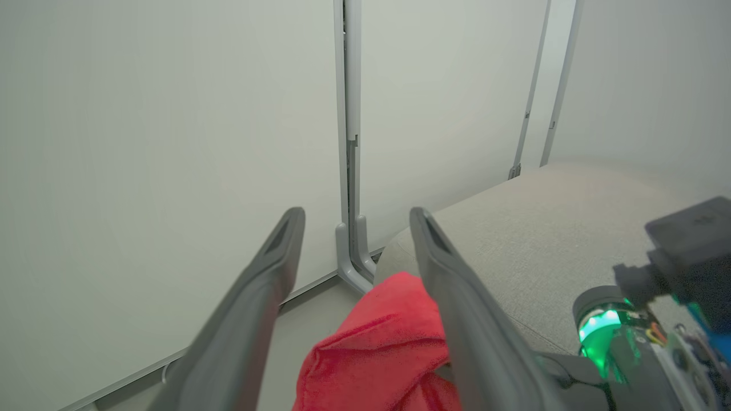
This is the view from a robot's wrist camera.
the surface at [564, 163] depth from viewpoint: 105.6 centimetres
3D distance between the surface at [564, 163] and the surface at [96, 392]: 151.9 centimetres
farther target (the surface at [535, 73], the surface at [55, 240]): the surface at [535, 73]
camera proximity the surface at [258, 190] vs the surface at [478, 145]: the surface at [258, 190]
